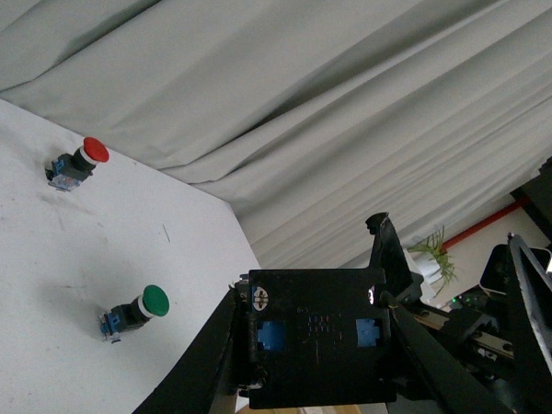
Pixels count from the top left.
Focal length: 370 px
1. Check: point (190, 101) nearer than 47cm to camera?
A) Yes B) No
B
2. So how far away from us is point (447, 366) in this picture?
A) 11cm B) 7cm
B
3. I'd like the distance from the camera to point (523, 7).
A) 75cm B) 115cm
A
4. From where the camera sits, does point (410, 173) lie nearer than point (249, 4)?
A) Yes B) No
B
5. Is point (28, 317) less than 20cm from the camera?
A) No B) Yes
A
